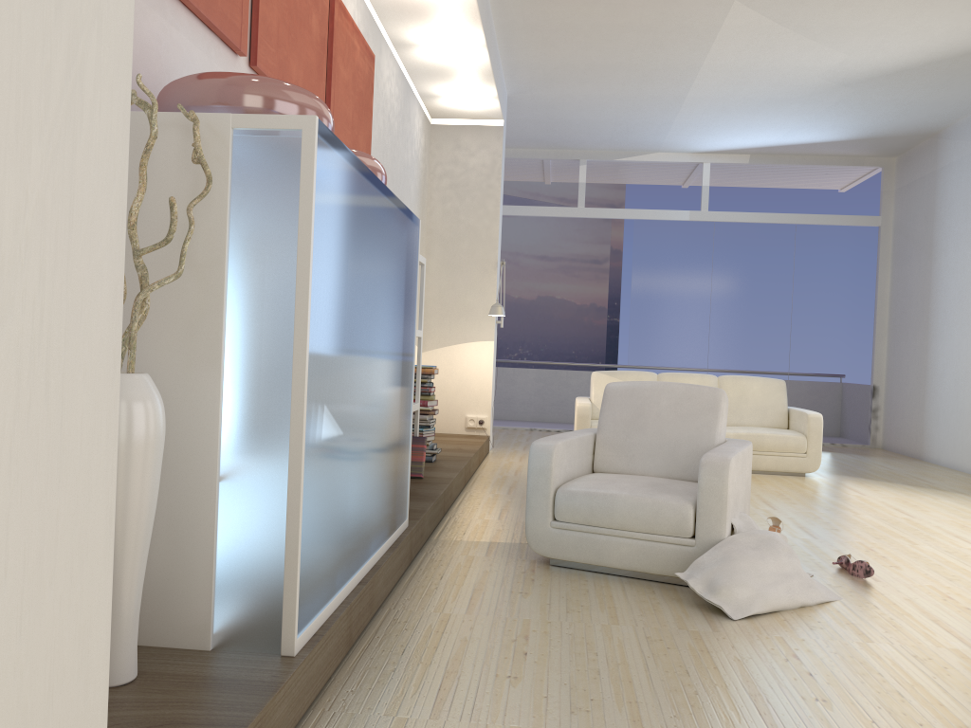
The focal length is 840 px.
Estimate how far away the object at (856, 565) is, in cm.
399.6
